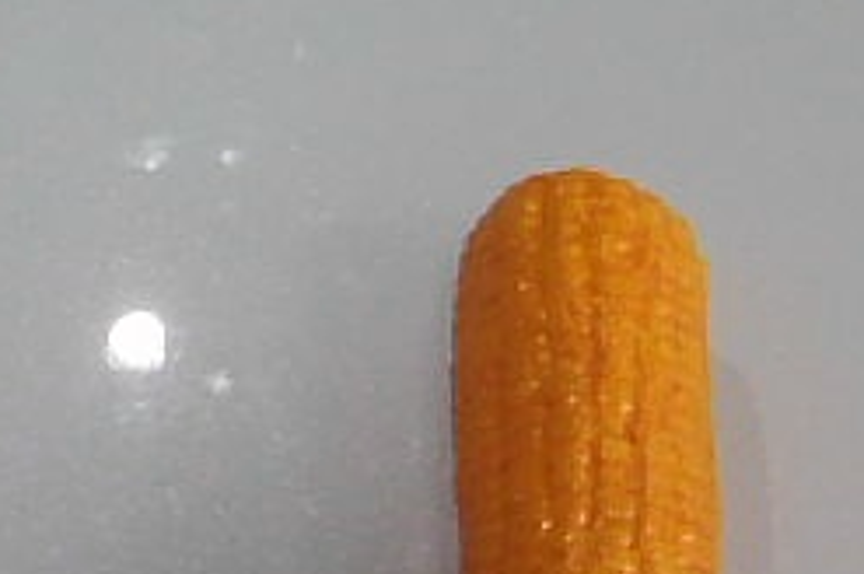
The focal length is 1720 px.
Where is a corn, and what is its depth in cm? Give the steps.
Pixel: (585, 407)
Opposite edges: (462, 528), (718, 519)
Apparent size = √((718 − 462)² + (528 − 519)²) = 256 px
Actual size ≈ 4.6 cm
Depth = focal length × actual size ÷ apparent size = 1720 × 4.6 ÷ 256 = 30.9 cm
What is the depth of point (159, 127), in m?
0.416
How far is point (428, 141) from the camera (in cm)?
40.3
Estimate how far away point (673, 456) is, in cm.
31.2
